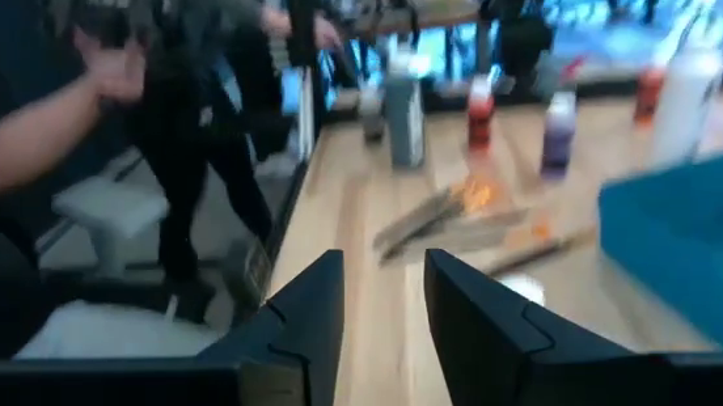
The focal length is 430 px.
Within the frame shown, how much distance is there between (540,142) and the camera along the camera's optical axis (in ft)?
2.078

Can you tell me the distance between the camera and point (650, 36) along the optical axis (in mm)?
3547

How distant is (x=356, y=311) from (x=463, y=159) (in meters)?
0.312

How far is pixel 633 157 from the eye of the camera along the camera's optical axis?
1.838 feet

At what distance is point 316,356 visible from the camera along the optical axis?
2.57 inches

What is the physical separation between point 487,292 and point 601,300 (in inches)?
13.84

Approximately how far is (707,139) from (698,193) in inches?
7.97

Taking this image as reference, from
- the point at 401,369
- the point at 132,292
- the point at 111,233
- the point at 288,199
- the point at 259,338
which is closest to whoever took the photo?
the point at 259,338

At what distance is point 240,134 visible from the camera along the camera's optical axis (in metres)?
0.801

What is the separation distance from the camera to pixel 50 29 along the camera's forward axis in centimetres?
55.2

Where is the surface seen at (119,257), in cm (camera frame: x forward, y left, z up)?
(77.1, 44.4, -10.0)

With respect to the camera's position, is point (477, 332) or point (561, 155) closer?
point (477, 332)

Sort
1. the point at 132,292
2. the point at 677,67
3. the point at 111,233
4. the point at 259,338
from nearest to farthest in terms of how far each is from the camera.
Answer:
the point at 259,338
the point at 677,67
the point at 111,233
the point at 132,292

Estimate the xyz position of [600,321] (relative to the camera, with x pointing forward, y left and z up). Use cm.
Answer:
(35.3, -19.6, -9.7)

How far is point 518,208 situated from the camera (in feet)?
1.640

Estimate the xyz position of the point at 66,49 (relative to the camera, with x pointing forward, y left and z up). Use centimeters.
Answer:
(57.0, 40.6, 21.1)

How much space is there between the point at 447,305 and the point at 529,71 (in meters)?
0.733

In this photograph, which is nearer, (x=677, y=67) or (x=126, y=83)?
(x=677, y=67)

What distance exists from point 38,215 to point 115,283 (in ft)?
5.728

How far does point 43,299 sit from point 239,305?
509mm

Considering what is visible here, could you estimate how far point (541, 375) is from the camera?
0.184ft

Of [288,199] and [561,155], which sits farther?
[288,199]

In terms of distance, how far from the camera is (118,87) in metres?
0.603
